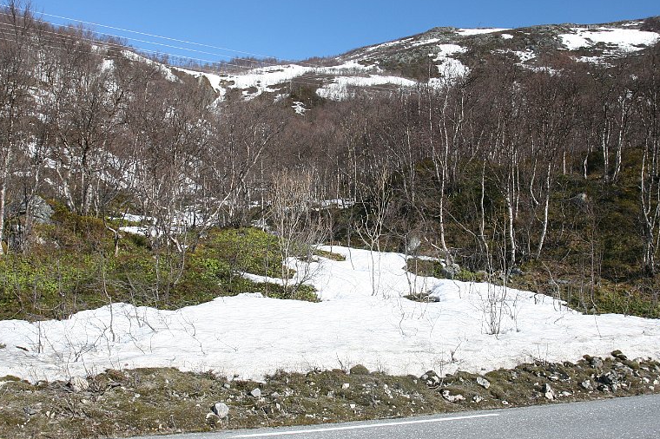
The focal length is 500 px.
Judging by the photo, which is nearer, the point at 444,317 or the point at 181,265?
the point at 444,317

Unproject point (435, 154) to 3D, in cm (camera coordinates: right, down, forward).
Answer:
(612, -377, 2851)

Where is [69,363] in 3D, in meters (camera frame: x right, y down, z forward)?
(-4.36, 2.41, 8.44)

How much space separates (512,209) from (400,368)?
1994cm

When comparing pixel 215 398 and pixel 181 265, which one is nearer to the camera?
pixel 215 398

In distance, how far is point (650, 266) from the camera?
20.8 m

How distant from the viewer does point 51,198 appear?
25.0 m

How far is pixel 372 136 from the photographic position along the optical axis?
49.4 meters

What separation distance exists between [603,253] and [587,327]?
1298 cm

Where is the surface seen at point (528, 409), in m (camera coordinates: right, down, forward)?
(2.91, 2.79, 7.30)

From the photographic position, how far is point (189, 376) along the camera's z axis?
8081 millimetres

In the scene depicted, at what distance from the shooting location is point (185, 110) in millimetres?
18928

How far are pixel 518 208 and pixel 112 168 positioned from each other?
2223cm

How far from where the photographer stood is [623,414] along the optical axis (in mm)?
6854

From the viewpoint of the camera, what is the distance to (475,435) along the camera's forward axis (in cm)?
603

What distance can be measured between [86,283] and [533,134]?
26925 millimetres

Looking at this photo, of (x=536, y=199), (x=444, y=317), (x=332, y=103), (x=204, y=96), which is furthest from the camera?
(x=332, y=103)

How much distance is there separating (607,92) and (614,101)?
0.89 metres

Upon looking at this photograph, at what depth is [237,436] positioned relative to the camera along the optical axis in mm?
6130

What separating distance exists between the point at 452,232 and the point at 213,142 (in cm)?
1633

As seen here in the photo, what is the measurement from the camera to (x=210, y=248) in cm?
2044

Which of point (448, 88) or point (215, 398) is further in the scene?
point (448, 88)

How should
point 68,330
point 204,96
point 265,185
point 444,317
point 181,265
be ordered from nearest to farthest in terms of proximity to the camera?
point 68,330 → point 444,317 → point 181,265 → point 204,96 → point 265,185
